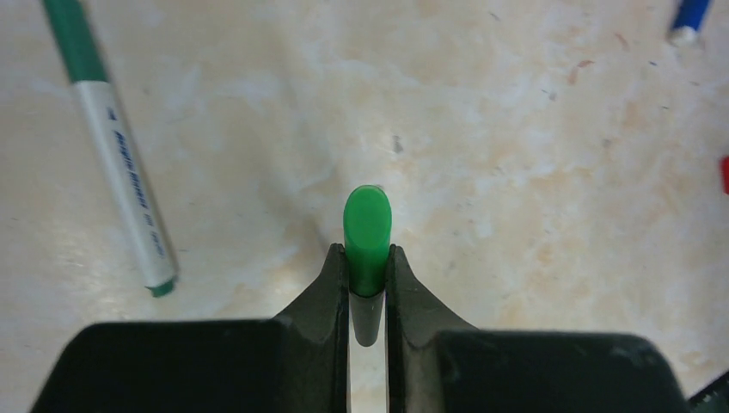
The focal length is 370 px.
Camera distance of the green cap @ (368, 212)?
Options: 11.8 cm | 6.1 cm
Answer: 11.8 cm
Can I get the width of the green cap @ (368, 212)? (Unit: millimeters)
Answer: 14 mm
